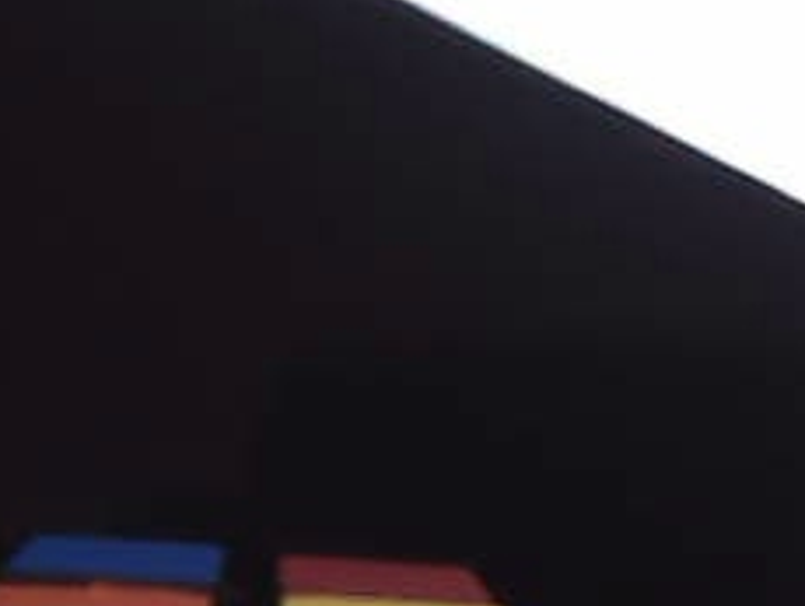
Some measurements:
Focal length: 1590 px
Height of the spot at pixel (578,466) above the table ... 0.0 cm
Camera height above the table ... 21.6 cm
